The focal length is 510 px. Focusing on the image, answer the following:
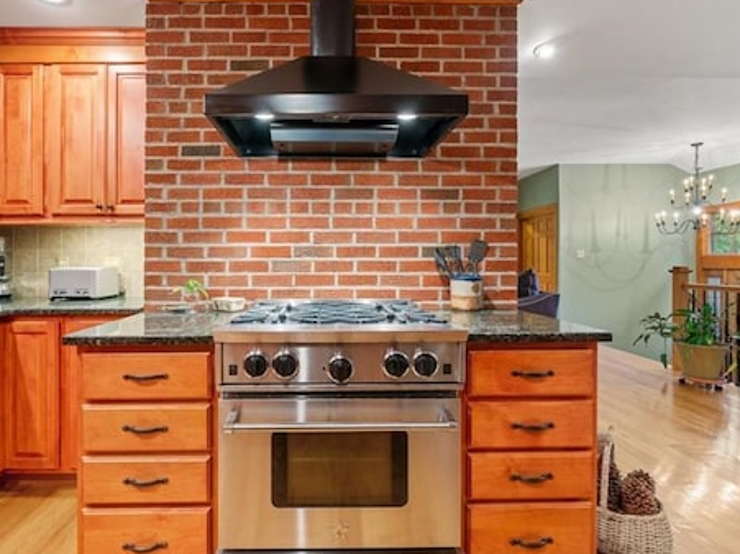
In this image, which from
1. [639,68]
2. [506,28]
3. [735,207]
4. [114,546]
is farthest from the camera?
[735,207]

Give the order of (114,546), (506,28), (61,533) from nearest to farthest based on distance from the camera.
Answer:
(114,546)
(61,533)
(506,28)

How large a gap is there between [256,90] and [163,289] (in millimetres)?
1047

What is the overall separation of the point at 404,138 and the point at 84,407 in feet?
5.32

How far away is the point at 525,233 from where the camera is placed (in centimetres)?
885

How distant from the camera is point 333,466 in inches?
63.4

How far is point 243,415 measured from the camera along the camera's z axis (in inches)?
61.2

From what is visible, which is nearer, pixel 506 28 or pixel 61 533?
pixel 61 533

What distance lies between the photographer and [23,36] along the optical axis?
2.54 metres

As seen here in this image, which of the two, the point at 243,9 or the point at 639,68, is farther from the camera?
the point at 639,68

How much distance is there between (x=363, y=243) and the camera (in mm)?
2379

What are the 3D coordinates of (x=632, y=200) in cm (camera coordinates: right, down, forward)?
(376, -110, 777)

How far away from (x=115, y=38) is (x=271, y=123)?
1283 millimetres

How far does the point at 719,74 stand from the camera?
11.6ft

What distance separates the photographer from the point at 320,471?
1.61 meters

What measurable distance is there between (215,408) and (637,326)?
765 cm

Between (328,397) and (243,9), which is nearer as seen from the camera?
(328,397)

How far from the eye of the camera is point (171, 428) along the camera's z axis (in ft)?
5.13

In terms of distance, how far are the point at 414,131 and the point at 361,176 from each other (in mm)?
334

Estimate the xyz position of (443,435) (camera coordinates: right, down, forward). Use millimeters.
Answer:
(227, 499, 1630)

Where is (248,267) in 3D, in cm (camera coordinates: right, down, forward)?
(-57, -4, 232)

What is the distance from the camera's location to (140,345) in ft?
5.05

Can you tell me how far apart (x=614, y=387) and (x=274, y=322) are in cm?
389
